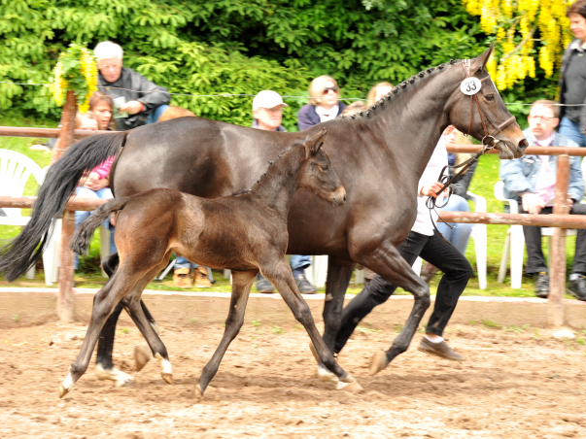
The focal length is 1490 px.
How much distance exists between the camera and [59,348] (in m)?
10.3

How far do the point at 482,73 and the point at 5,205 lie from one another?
12.7ft

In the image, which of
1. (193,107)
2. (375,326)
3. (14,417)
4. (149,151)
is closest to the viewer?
(14,417)

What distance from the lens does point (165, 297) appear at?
11673 millimetres

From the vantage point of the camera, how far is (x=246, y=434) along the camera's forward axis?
7266mm

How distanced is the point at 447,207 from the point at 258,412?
5171 millimetres

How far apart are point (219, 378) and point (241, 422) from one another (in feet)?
5.62

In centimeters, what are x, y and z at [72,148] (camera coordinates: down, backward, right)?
(-44, -924, -137)

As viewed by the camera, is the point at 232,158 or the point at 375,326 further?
the point at 375,326

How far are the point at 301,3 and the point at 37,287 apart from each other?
9.95m

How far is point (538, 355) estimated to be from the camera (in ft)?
35.9

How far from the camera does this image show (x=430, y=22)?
21.6 metres

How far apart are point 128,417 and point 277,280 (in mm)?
1249

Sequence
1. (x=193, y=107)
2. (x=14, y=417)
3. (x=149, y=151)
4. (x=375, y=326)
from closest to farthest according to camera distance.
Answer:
(x=14, y=417)
(x=149, y=151)
(x=375, y=326)
(x=193, y=107)

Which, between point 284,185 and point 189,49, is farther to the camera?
point 189,49

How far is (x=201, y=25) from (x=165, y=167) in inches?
501

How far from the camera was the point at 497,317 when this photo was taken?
40.1 feet

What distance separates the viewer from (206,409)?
26.3 feet

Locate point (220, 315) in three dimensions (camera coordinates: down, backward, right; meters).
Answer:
(0.76, -11.77, -0.58)

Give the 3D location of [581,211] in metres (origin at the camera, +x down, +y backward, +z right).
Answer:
(-0.07, -12.90, 2.50)

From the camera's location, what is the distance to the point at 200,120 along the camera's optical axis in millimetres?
9211

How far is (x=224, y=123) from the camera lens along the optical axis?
30.8 feet

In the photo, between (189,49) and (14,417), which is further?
(189,49)
